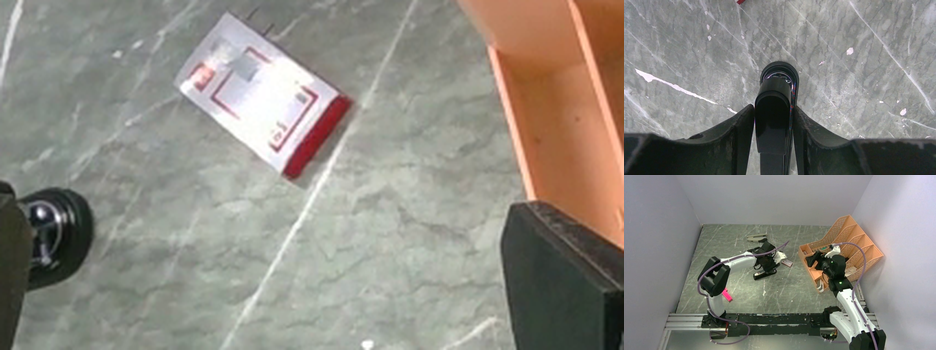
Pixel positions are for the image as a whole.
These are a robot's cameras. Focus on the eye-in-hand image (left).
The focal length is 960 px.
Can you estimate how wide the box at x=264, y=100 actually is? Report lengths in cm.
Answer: 3.8 centimeters
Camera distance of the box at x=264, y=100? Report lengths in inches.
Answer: 14.8 inches
